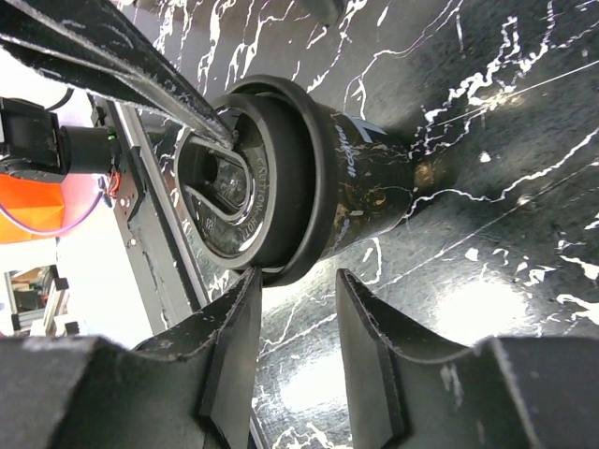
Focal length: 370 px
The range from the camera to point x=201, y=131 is 14 cm.
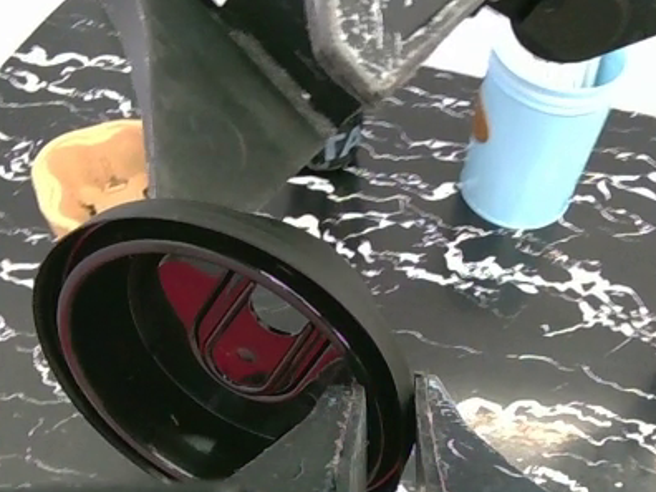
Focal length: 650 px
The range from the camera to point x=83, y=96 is 69 cm.
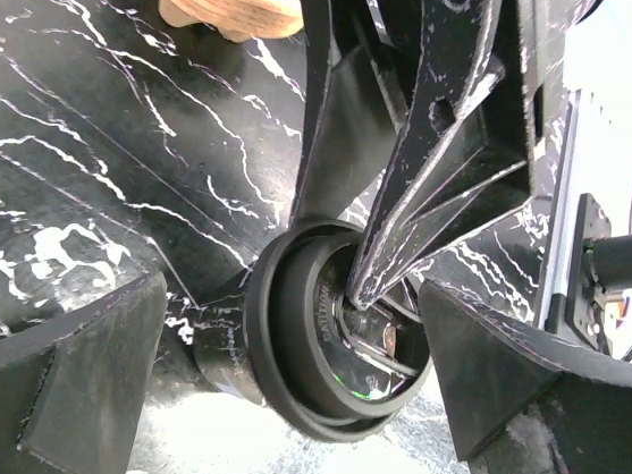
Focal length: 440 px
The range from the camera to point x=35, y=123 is 21 cm.
